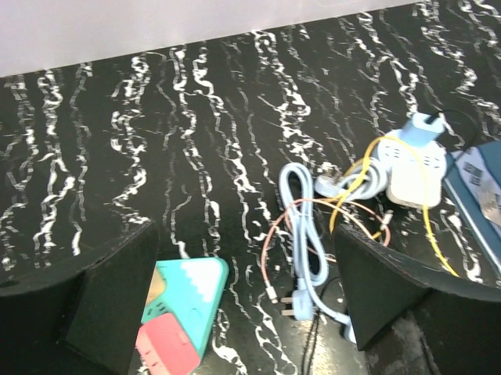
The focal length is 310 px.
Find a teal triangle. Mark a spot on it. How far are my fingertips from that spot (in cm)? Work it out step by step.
Where the fingertips would meet: at (247, 230), depth: about 14.9 cm
Teal triangle: at (196, 281), depth: about 35.9 cm
Forward = object depth - fingertip depth = 35.9 - 14.9 = 21.0 cm
Right of the fingertips: about -6.3 cm
Down from the fingertips: about 8.8 cm
Straight-line distance = sqrt(forward^2 + right^2 + down^2) = sqrt(21.0^2 + (-6.3)^2 + 8.8^2) = 23.6 cm
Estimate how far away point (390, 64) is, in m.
0.559
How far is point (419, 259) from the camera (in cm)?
41.6
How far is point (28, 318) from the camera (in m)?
0.059
